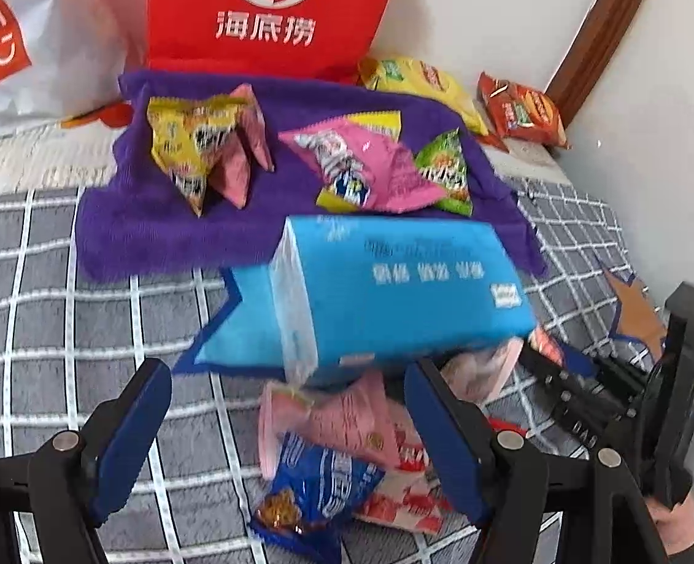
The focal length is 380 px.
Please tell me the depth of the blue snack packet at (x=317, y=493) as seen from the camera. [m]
Close to 0.158 metres.

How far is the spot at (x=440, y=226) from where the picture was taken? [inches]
The spot at (x=440, y=226) sits about 9.4 inches away.

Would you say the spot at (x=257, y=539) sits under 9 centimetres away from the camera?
no

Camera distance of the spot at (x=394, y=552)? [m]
Estimated at 0.165 metres.

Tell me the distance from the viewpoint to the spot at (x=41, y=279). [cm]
About 18.0 centimetres from the camera.

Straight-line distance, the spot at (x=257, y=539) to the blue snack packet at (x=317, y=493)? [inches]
They're about 1.6 inches apart.

